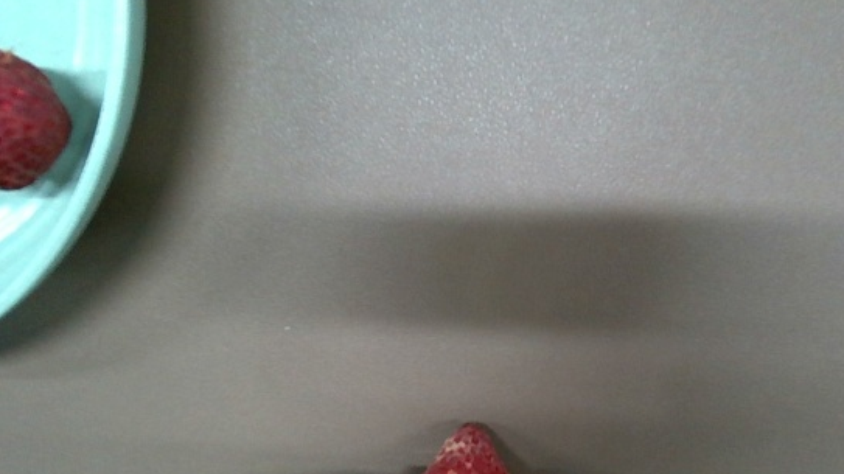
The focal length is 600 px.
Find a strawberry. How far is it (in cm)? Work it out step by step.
Position in the image: (34, 121)
Edge pixels: (34, 66), (34, 181)
Span in pixels = 181 - 66 = 115 px
True span: about 2.5 cm
Depth = focal length * true span / span in pixels = 600 * 2.5 / 115 = 13.0 cm
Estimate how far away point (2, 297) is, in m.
0.13
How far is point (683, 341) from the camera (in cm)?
15.2
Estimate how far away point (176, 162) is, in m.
0.15
